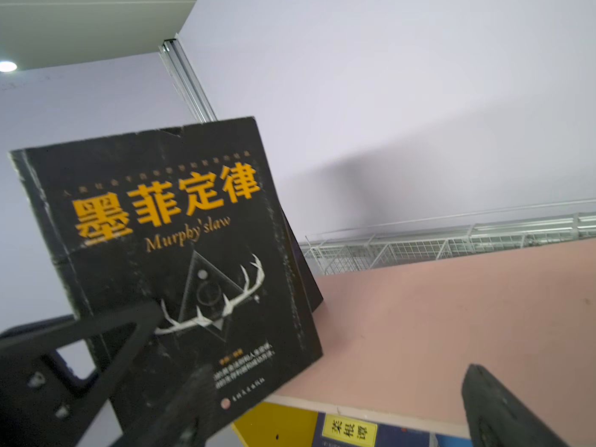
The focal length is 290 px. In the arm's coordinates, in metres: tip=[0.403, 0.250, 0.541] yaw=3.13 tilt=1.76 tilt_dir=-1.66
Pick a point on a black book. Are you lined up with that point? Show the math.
Black book: at (158, 211)
Where the gripper would land if it went straight down: below the image
Gap right in the image ~ -0.102 m
Gap up in the image ~ 0.118 m
Image right, in the arm's axes = (cos(yaw), sin(yaw)) = (cos(3.13), sin(3.13)) = (-1.000, 0.012)
Image up, in the arm's axes = (-sin(yaw), cos(yaw)) = (-0.012, -1.000)
Move = gap right * image right + gap up * image up = -0.102 * (-1.000, 0.012) + 0.118 * (-0.012, -1.000) = (0.101, -0.119) m
New position = tip + move = (0.403, 0.250) + (0.101, -0.119) = (0.504, 0.131) m
Distance to move = sqrt(0.101**2 + (-0.119)**2) = 0.156 m
Lined up (within 0.02 m)? 0.156 >= 0.02, so no
